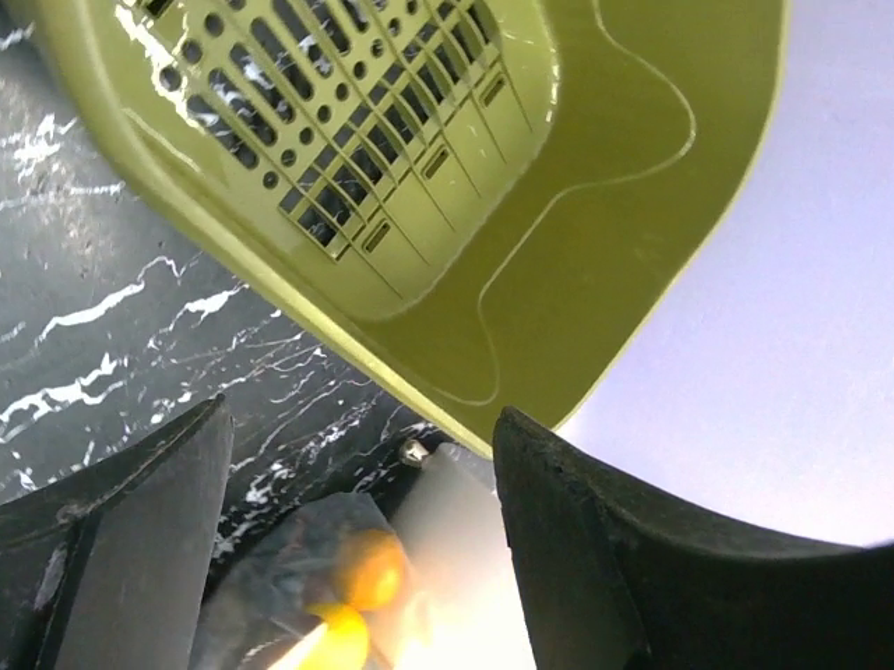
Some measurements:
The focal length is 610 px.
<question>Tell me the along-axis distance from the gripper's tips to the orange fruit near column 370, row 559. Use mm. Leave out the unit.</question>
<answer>93</answer>
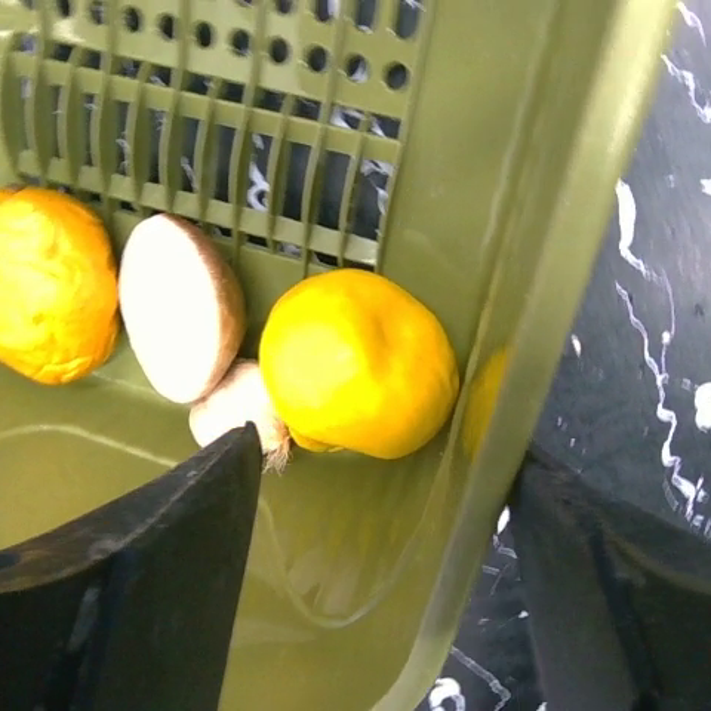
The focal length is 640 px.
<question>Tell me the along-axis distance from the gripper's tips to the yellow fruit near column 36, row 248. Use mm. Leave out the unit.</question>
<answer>113</answer>
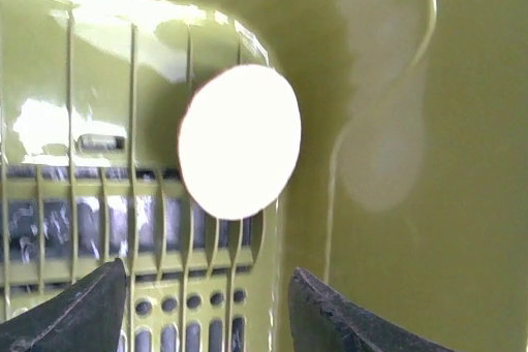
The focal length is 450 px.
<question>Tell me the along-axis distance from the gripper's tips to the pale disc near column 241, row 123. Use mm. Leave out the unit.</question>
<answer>100</answer>
